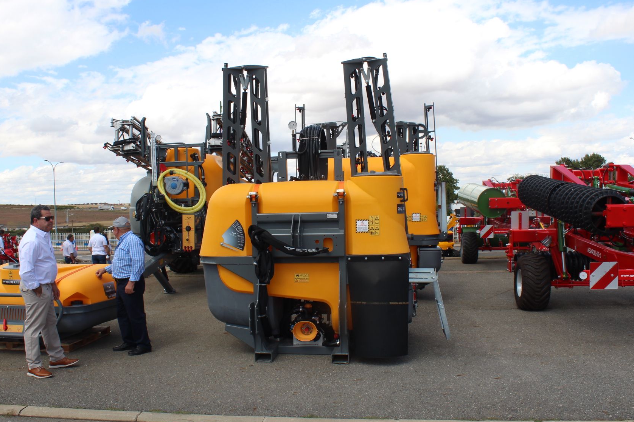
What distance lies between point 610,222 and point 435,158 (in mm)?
3337

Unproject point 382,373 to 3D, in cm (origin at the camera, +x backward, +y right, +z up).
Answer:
(-554, 69, -171)

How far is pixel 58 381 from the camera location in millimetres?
5388

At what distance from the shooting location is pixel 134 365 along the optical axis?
5.90 meters

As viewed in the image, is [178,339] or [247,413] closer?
[247,413]

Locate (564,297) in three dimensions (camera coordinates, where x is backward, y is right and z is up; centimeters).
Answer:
(-1001, 468, -163)

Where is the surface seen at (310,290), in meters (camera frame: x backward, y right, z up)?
(-5.87, -0.08, -0.90)

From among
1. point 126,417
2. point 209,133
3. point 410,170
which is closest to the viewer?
point 126,417

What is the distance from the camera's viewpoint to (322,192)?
5.82 m

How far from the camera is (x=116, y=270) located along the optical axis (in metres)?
6.27

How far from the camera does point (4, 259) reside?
57.1ft

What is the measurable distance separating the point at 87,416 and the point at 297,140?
6434 millimetres

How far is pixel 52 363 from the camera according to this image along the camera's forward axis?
5.79m

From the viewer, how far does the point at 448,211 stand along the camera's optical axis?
26.4m

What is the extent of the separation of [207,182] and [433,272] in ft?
22.0

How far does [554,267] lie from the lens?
9.05 meters

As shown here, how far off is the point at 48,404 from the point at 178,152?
7.30 m

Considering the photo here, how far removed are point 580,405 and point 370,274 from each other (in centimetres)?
223

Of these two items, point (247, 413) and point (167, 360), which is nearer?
point (247, 413)

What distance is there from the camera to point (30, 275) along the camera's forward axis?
5.47 m

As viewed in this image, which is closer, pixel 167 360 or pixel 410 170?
pixel 167 360

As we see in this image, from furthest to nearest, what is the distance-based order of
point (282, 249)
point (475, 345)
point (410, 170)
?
point (410, 170)
point (475, 345)
point (282, 249)

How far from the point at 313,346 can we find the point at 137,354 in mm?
2182
